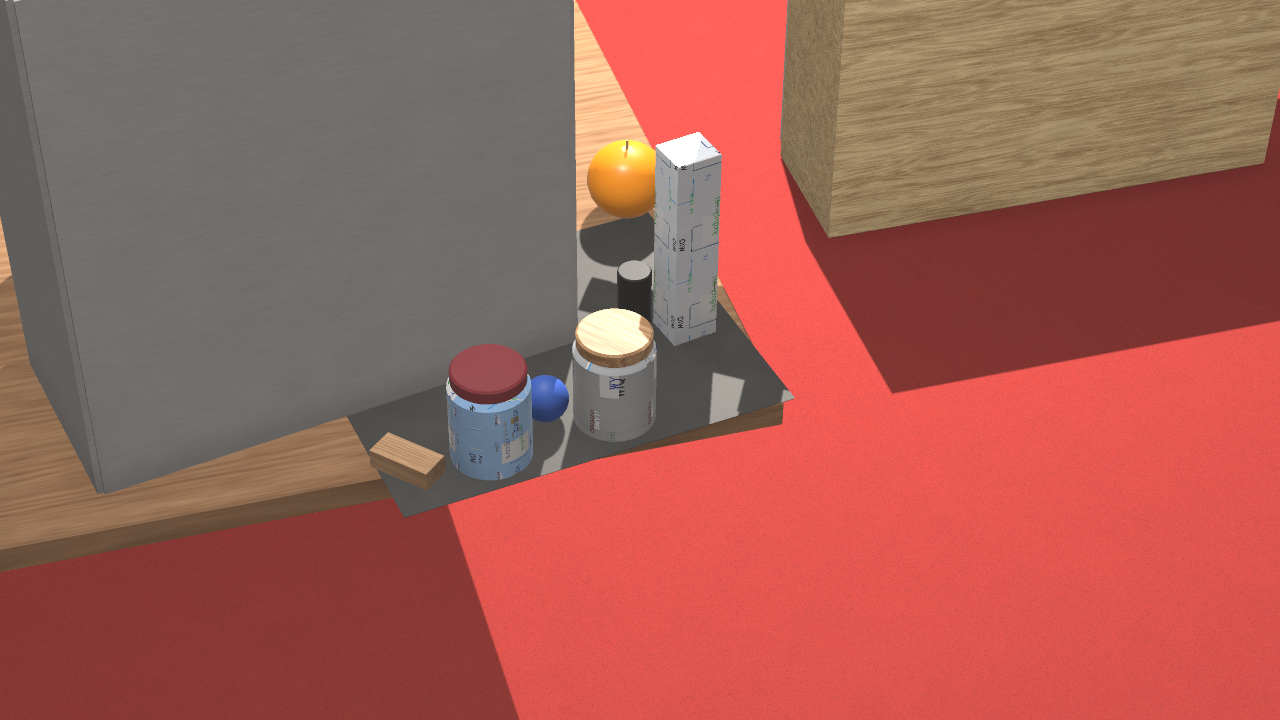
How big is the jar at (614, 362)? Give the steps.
Real size ~ 11.9 cm
Endpoints: (614, 309), (614, 441)
Size in pixels = 441 - 309 = 132 px
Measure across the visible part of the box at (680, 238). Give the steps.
Real size ~ 5.9 cm
Endpoints: (654, 238), (718, 239)
Size in pixels = sqrt((718 - 654)**2 + (239 - 238)**2) = 64 px
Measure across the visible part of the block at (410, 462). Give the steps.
Real size ~ 6.7 cm
Endpoints: (373, 446), (441, 475)
Size in pixels = sqrt((441 - 373)**2 + (475 - 446)**2) = 74 px
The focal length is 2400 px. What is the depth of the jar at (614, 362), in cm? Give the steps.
Distance = focal length * real size / size in pixels = 2400 * 11.9 / 132 = 216.4 cm
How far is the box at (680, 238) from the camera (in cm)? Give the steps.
Distance = focal length * real size / size in pixels = 2400 * 5.9 / 64 = 221.2 cm
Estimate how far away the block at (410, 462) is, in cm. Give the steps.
Distance = focal length * real size / size in pixels = 2400 * 6.7 / 74 = 217.3 cm
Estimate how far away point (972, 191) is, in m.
3.441
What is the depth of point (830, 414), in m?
3.128
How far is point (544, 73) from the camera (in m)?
2.067
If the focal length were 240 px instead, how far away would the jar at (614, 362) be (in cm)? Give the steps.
Distance = focal length * real size / size in pixels = 240 * 11.9 / 132 = 21.6 cm
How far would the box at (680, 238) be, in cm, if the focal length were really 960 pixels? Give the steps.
Distance = focal length * real size / size in pixels = 960 * 5.9 / 64 = 88.5 cm
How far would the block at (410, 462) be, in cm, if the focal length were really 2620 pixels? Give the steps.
Distance = focal length * real size / size in pixels = 2620 * 6.7 / 74 = 237.2 cm
